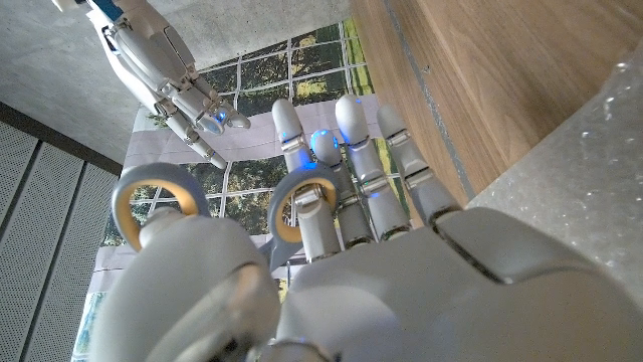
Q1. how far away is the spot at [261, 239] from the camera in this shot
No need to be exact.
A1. 57 cm.

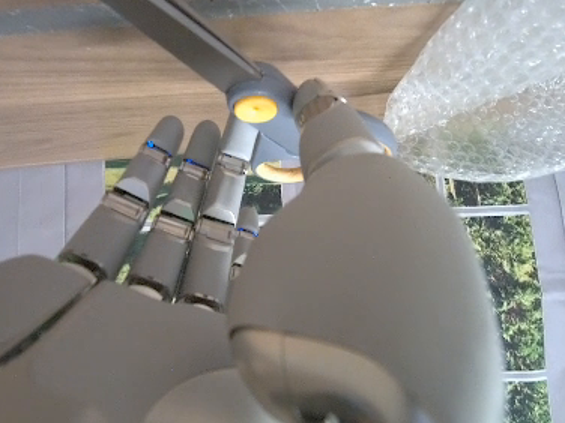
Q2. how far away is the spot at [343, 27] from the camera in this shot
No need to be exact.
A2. 22 cm.

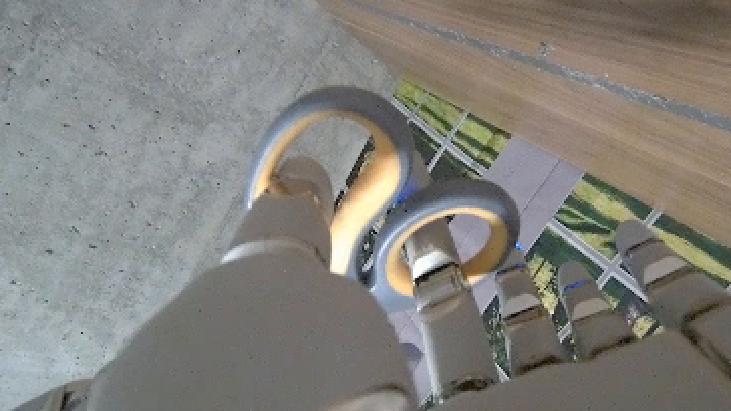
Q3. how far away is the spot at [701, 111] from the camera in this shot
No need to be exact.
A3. 26 cm.

